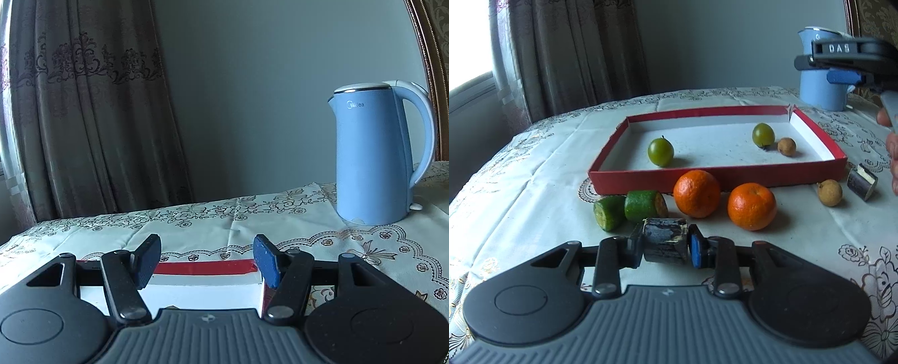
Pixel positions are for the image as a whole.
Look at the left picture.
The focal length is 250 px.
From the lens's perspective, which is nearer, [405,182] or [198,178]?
[405,182]

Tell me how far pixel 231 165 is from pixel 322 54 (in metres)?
0.68

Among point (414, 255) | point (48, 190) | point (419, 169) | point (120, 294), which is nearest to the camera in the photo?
point (120, 294)

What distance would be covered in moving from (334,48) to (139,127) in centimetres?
98.4

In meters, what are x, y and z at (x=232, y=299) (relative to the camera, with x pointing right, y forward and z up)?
(0.011, 0.268, -0.137)

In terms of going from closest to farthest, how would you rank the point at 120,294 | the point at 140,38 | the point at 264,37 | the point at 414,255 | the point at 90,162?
the point at 120,294 → the point at 414,255 → the point at 90,162 → the point at 264,37 → the point at 140,38

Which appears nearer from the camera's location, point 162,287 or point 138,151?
point 162,287

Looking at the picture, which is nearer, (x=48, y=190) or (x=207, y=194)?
(x=48, y=190)

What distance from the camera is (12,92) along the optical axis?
0.61 m

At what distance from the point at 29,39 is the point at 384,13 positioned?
134.8 cm

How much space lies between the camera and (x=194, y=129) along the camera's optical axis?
4.232ft

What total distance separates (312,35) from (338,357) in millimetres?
1122

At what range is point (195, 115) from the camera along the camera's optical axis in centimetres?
126.4

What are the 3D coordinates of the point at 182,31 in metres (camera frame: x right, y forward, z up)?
(-0.218, 1.158, 0.810)

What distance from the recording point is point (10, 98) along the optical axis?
611 mm

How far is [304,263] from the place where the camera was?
0.09 m

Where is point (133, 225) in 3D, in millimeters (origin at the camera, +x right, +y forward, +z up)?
(-211, 556, -103)

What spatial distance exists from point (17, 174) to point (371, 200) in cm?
104.8

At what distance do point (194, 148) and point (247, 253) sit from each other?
102.1 cm

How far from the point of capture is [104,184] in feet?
3.13

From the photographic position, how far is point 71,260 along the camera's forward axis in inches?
3.04

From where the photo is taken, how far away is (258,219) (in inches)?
18.89

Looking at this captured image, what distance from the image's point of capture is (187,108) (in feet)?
4.18
